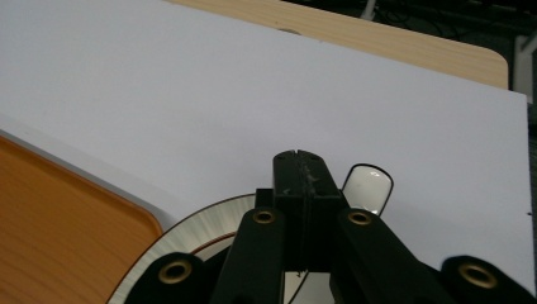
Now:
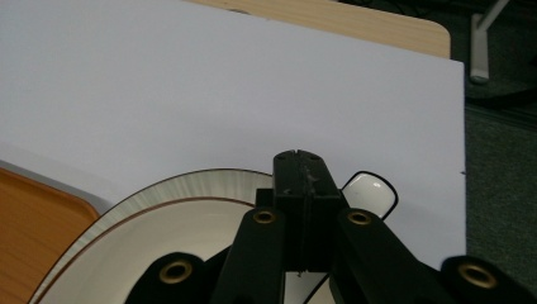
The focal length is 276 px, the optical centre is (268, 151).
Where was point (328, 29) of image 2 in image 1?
[379, 53]
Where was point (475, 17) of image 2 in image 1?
[519, 39]
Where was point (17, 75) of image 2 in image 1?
[86, 84]
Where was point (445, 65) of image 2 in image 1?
[506, 96]
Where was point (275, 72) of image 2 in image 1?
[328, 95]
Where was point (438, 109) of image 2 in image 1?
[499, 143]
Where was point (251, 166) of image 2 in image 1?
hidden
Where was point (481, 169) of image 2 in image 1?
hidden
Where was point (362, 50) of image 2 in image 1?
[417, 76]
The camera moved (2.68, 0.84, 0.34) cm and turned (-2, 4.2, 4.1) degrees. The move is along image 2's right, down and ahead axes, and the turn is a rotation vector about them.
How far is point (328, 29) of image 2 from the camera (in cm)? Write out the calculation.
Same point in image 1: (379, 53)
Lens distortion: small
With the camera's turn undone = (379, 53) rotated by (2, -4.2, -4.1) degrees = (350, 38)
Parallax in x = 350 - 328 = 22 px
Pixels from centre = 350 - 268 = 82 px
Depth = (focal length * move right - pixels from centre * move ahead) / parallax = (276 * 2.68 - 82 * 0.34) / 22 = (739.68 - 27.88) / 22 = 711.8 / 22 = 32.4 cm
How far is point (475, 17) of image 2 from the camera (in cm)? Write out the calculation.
Same point in image 1: (519, 39)
Lens distortion: small
With the camera's turn undone = (519, 39) rotated by (2, -4.2, -4.1) degrees = (479, 18)
Parallax in x = 479 - 475 = 4 px, too small to triangulate
Depth by eye ≈ 148.5 cm
